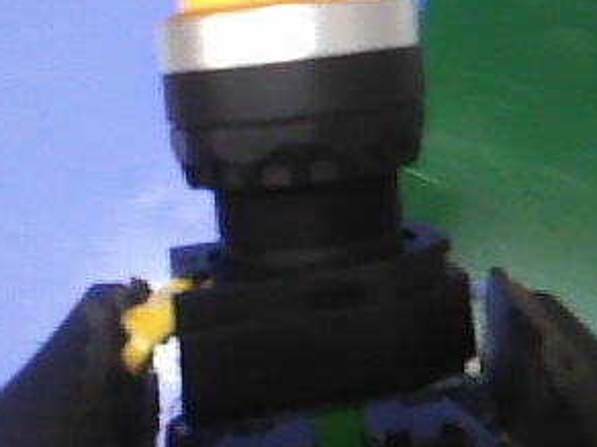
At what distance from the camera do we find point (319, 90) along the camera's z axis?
0.338 ft

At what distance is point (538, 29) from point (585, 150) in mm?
31

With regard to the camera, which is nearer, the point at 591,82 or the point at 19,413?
the point at 19,413

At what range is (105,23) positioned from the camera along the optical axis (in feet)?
1.05

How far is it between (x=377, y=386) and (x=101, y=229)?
0.686 ft

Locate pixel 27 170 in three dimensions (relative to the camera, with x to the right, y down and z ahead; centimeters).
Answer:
(-8.3, -1.7, 31.0)

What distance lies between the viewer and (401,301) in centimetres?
10.6

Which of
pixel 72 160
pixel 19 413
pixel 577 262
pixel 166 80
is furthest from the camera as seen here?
pixel 72 160

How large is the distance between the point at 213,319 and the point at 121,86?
0.726 ft

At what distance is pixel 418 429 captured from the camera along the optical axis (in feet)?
0.35

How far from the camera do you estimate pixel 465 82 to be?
9.12 inches

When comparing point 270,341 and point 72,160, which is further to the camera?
point 72,160

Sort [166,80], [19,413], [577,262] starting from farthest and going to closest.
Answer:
1. [577,262]
2. [166,80]
3. [19,413]

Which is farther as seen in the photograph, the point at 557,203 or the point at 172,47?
the point at 557,203

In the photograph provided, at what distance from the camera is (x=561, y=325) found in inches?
4.25

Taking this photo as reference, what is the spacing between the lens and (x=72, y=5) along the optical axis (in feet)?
1.06

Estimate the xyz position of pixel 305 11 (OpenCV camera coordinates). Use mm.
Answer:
(1, -22, 102)

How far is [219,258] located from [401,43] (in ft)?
0.10

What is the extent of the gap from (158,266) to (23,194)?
4.9 cm

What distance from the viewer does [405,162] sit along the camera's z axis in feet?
0.36

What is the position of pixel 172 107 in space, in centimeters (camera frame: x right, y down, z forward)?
(-1.4, -1.3, 11.0)

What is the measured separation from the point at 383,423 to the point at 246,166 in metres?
0.03

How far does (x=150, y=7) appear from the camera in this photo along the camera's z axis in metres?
0.32
